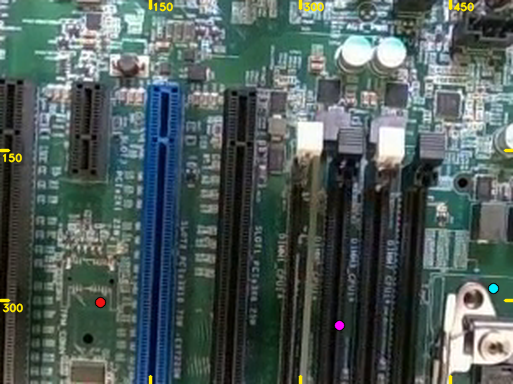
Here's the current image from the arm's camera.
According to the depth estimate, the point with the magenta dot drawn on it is 18.0cm from the camera.
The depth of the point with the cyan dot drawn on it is 18.5cm.
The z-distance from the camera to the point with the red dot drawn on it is 18.2cm.
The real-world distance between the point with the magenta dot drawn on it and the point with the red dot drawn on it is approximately 6.6cm.
